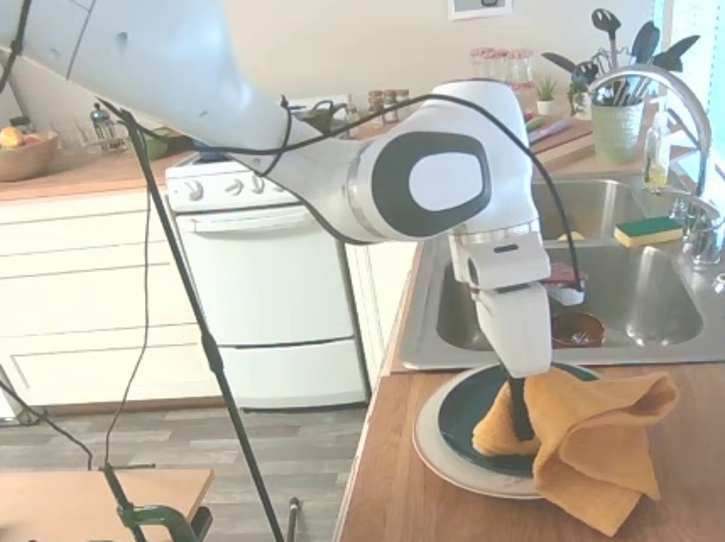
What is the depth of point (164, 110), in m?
0.459
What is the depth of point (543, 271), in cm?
56.5
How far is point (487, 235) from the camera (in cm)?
59.7
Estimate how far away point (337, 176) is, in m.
0.594
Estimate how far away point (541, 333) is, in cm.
56.8
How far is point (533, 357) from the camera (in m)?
0.571
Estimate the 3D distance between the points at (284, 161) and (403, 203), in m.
0.136
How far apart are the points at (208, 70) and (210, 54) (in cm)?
1.0
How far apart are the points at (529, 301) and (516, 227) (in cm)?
8.1
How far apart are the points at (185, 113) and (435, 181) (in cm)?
19.2
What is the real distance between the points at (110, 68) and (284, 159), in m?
0.188
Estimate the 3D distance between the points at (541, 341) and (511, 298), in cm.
4.6
